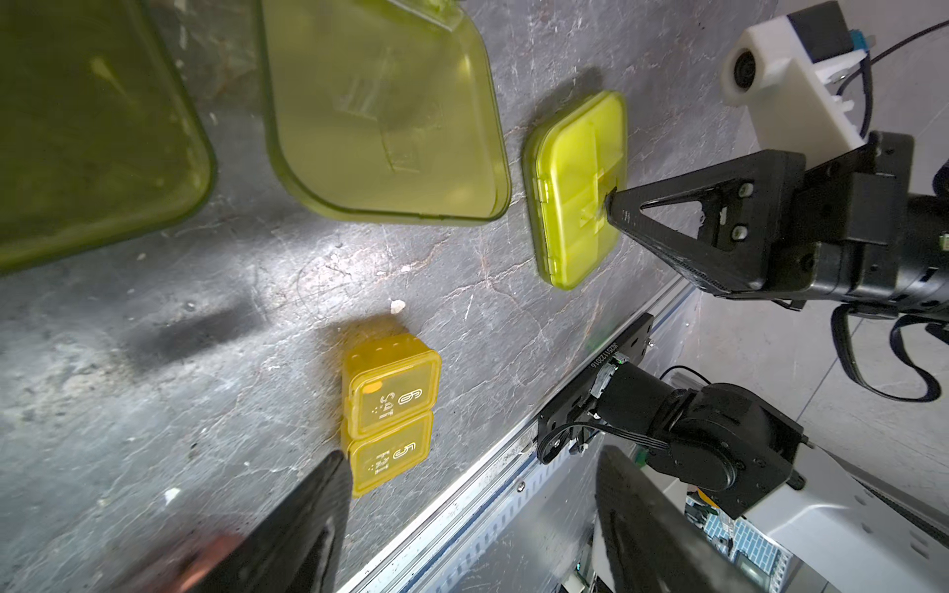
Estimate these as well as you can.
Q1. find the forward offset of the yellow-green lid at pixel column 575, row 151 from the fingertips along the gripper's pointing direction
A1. approximately 113 mm

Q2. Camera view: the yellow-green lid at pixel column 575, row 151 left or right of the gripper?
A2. right

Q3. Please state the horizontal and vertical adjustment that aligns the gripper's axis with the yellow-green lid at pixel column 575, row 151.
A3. right: 51 mm, then up: 68 mm

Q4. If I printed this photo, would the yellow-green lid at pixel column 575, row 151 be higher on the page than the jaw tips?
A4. yes

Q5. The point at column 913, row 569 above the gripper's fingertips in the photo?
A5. no

